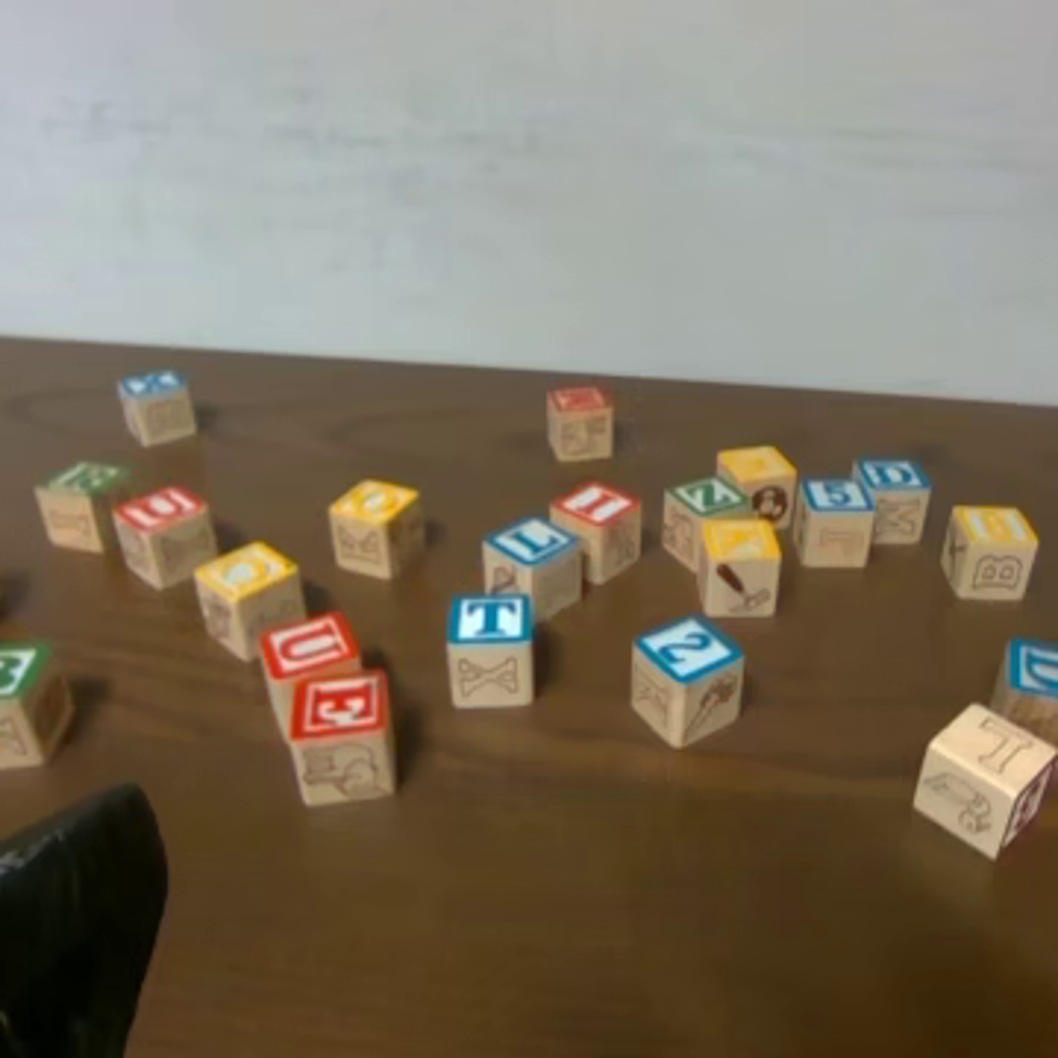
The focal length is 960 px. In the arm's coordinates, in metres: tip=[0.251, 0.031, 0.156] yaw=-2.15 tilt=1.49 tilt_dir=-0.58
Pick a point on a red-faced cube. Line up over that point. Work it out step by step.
Red-faced cube: at (598, 512)
Spot straight below the gripper: below the image
Gap right in the image ~ -0.017 m
Gap up in the image ~ 0.300 m
Image right, in the arm's axes = (cos(yaw), sin(yaw)) = (cos(-2.15), sin(-2.15)) = (-0.547, -0.837)
Image up, in the arm's axes = (-sin(yaw), cos(yaw)) = (0.837, -0.547)
Move = gap right * image right + gap up * image up = -0.017 * (-0.547, -0.837) + 0.300 * (0.837, -0.547) = (0.260, -0.150) m
New position = tip + move = (0.251, 0.031) + (0.260, -0.150) = (0.511, -0.119) m
Length of the move = sqrt(0.260**2 + (-0.150)**2) = 0.300 m
Lined up to begin with (within 0.02 m)? 0.300 >= 0.02, so no
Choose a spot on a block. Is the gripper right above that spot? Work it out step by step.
Block: at (988, 759)
Spot straight below the gripper: below the image
Gap right in the image ~ 0.112 m
Gap up in the image ~ 0.160 m
Image right, in the arm's axes = (cos(yaw), sin(yaw)) = (cos(-2.15), sin(-2.15)) = (-0.547, -0.837)
Image up, in the arm's axes = (-sin(yaw), cos(yaw)) = (0.837, -0.547)
Move = gap right * image right + gap up * image up = 0.112 * (-0.547, -0.837) + 0.160 * (0.837, -0.547) = (0.073, -0.181) m
New position = tip + move = (0.251, 0.031) + (0.073, -0.181) = (0.324, -0.150) m
Length of the move = sqrt(0.073**2 + (-0.181)**2) = 0.195 m
Lined up (within 0.02 m)? 0.195 >= 0.02, so no
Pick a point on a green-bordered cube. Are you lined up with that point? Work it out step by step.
Green-bordered cube: at (4, 695)
Spot straight below the gripper: below the image
Gap right in the image ~ -0.206 m
Gap up in the image ~ 0.176 m
Image right, in the arm's axes = (cos(yaw), sin(yaw)) = (cos(-2.15), sin(-2.15)) = (-0.547, -0.837)
Image up, in the arm's axes = (-sin(yaw), cos(yaw)) = (0.837, -0.547)
Move = gap right * image right + gap up * image up = -0.206 * (-0.547, -0.837) + 0.176 * (0.837, -0.547) = (0.260, 0.076) m
New position = tip + move = (0.251, 0.031) + (0.260, 0.076) = (0.511, 0.107) m
Length of the move = sqrt(0.260**2 + 0.076**2) = 0.271 m
Lined up (within 0.02 m)? 0.271 >= 0.02, so no
